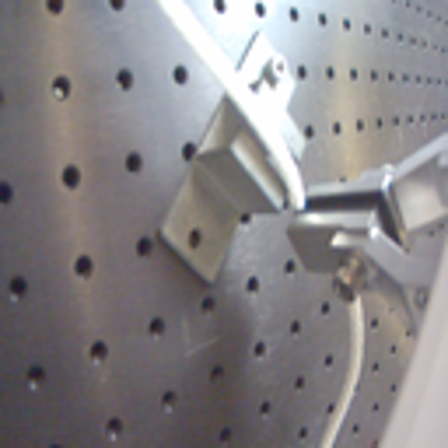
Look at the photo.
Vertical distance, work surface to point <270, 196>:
1 inch
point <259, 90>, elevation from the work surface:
1 inch
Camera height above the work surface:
5 inches
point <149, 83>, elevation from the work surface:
0 inches
